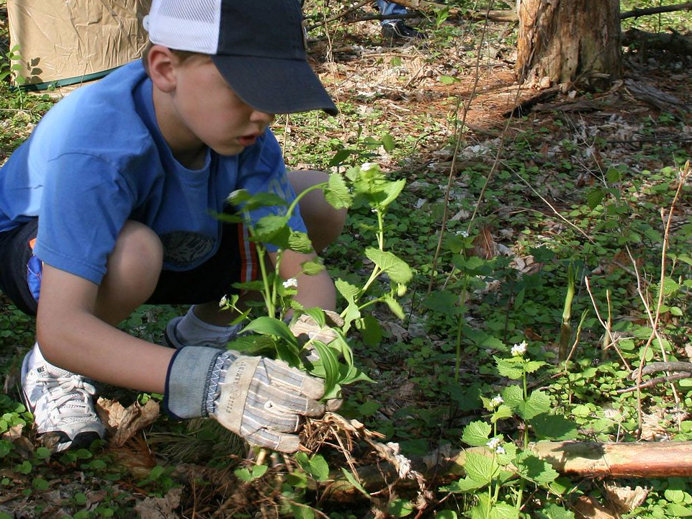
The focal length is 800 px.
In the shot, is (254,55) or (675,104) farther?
(675,104)

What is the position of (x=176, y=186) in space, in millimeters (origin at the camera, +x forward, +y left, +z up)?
(2044, 438, 189)

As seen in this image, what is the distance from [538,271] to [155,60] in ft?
6.34

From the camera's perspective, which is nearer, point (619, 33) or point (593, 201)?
point (593, 201)

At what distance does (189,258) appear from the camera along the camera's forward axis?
223 cm

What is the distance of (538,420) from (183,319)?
1.19m

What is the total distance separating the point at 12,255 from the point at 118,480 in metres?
0.65

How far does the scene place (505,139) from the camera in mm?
4505

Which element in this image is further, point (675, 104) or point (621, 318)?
point (675, 104)

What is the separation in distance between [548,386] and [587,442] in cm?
50

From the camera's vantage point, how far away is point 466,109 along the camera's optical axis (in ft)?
10.0

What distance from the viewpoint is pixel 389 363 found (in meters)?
2.69

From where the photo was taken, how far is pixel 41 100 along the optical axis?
4.35 m

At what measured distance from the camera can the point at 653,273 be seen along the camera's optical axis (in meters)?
3.26

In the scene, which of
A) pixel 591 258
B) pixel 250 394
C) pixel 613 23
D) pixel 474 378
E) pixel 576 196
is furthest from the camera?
pixel 613 23

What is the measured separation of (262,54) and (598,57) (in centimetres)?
374

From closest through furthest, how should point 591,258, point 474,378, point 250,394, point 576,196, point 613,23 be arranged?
point 250,394, point 474,378, point 591,258, point 576,196, point 613,23

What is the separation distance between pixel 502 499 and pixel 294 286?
0.75m

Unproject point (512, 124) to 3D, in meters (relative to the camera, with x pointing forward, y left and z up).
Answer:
(4.62, -0.96, 0.78)

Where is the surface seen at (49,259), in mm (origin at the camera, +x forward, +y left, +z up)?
(1754, 656, 0)

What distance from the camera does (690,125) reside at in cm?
483

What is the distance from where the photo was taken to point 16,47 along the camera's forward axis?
4353 mm

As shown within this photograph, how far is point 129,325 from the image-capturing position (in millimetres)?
2643
